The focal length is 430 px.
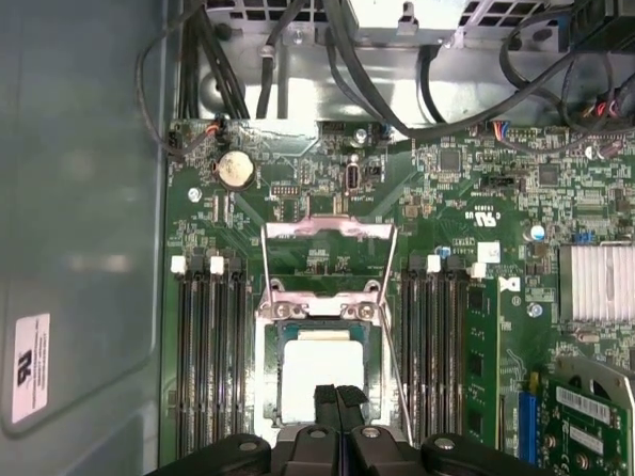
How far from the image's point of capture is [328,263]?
0.789 feet

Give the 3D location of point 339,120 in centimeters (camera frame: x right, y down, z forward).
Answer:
(1.4, -7.2, 26.0)

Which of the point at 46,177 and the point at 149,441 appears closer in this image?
the point at 46,177

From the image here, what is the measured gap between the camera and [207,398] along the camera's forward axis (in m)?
0.232

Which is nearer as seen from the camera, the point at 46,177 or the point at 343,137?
the point at 46,177

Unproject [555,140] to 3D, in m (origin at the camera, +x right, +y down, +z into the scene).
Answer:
(0.140, -0.057, 0.249)

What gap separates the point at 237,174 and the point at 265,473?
165 millimetres

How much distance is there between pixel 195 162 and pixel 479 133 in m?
0.165

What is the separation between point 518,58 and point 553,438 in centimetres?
22.1

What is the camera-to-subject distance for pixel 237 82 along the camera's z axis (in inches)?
10.11

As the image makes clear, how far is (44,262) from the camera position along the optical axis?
5.21 inches

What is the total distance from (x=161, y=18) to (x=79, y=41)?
95 mm

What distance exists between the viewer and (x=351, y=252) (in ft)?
0.791

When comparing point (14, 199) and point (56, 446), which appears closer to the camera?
point (14, 199)

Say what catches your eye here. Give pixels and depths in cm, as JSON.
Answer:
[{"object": "cpu cover", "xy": [330, 228], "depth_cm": 24.1}]

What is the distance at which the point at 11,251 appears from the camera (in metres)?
0.117

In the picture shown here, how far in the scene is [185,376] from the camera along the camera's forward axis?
233 mm

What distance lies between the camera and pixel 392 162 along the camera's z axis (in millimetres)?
245
